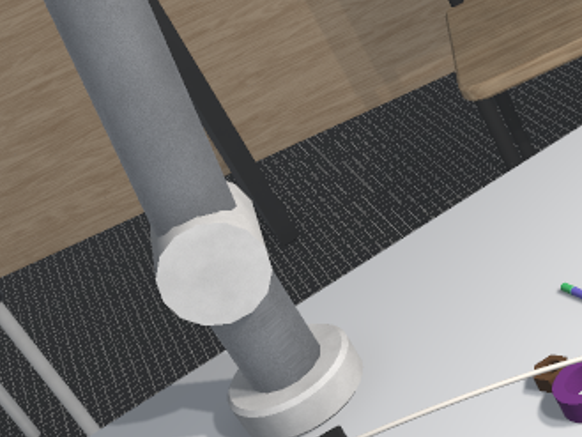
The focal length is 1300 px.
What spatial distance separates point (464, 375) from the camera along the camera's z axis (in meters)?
0.999

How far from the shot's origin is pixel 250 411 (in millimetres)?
1044

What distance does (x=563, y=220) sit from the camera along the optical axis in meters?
1.115

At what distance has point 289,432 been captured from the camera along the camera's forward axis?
1.038m
